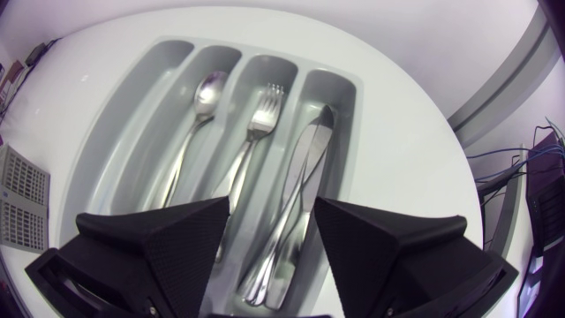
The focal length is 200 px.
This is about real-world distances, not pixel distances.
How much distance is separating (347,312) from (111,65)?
19.29 inches

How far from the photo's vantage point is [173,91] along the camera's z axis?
19.1cm

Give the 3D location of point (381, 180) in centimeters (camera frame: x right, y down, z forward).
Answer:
(12.7, 3.8, 21.2)

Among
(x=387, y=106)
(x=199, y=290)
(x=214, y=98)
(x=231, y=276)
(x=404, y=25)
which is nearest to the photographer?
(x=199, y=290)

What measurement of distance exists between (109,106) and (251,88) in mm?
181

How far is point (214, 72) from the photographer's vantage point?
0.227 metres

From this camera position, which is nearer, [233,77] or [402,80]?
[233,77]

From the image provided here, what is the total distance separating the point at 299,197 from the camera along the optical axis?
0.193m

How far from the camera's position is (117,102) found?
19.1 cm

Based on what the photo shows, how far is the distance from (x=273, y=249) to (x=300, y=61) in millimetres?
195

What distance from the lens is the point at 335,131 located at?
0.706 feet

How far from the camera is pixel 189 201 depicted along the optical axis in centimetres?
16.6

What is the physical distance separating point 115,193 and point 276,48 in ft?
0.993

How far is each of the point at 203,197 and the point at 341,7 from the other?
1.473 feet

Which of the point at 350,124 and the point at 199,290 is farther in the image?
the point at 350,124

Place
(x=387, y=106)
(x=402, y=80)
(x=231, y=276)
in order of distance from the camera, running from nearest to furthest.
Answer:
(x=231, y=276) < (x=387, y=106) < (x=402, y=80)

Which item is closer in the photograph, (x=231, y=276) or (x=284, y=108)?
(x=231, y=276)

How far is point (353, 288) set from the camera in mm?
66

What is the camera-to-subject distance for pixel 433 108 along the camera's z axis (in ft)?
0.905

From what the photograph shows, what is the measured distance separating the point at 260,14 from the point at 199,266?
436 mm

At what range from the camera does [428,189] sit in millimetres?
209

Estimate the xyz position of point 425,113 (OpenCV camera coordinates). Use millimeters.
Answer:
(258, -60, 267)

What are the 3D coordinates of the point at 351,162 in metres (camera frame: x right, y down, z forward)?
(0.065, 0.011, 0.160)
